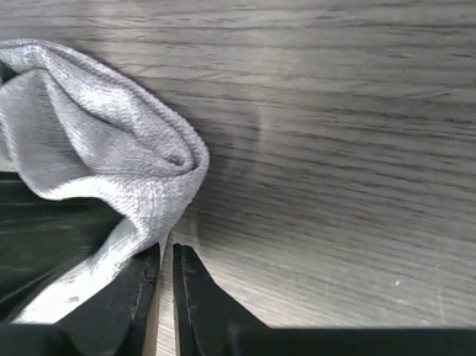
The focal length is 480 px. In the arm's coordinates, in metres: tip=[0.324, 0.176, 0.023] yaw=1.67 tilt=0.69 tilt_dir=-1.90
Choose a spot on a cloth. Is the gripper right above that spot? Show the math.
Cloth: pixel (56, 117)
Spot straight below the gripper: (181, 238)
Offset right in the picture ≈ -0.038 m
Offset up in the picture ≈ 0.037 m
Picture right, in the arm's axes = (cos(yaw), sin(yaw)) = (cos(1.67), sin(1.67)) = (-0.099, 0.995)
Picture up, in the arm's axes = (-sin(yaw), cos(yaw)) = (-0.995, -0.099)
Move = offset right × picture right + offset up × picture up = -0.038 × (-0.099, 0.995) + 0.037 × (-0.995, -0.099) = (-0.033, -0.041) m
Target = tip + move = (0.324, 0.176) + (-0.033, -0.041) = (0.291, 0.135) m
Distance to move = √((-0.033)² + (-0.041)²) = 0.053 m
Lined up (within 0.02 m)? 0.053 ≥ 0.02, so no
